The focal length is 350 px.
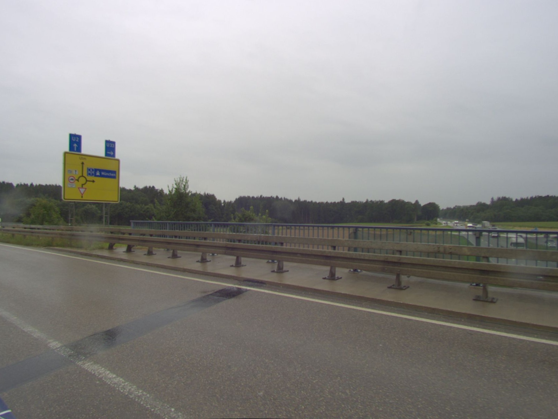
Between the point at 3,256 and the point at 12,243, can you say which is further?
the point at 12,243

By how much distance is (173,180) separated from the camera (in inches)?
923

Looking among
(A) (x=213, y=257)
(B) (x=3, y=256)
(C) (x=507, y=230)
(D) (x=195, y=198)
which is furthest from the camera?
(D) (x=195, y=198)

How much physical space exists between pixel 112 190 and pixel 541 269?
61.3 feet

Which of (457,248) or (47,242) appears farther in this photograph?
(47,242)

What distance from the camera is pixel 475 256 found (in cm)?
647

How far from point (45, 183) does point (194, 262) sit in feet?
38.1

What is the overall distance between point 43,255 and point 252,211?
9669mm

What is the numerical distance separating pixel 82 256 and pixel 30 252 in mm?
3629

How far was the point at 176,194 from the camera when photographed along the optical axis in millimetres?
24179

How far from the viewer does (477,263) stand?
5538 millimetres

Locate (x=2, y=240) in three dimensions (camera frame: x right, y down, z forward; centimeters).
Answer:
(-1567, 173, 1856)

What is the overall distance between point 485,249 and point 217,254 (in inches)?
224

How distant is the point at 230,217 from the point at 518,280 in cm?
1361

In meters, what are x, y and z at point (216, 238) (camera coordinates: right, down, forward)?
(-1.68, 0.76, 9.22)

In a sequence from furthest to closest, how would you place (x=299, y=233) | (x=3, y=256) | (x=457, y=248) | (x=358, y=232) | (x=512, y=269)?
(x=3, y=256)
(x=299, y=233)
(x=358, y=232)
(x=457, y=248)
(x=512, y=269)

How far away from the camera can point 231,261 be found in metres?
9.78

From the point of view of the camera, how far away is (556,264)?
5.91 meters

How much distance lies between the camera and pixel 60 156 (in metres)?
16.5

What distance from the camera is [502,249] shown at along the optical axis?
5590mm

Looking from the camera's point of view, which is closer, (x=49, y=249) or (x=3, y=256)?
(x=3, y=256)

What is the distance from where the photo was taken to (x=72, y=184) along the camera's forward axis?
1690cm

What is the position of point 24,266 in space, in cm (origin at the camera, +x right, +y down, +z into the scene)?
(-773, 168, 999)
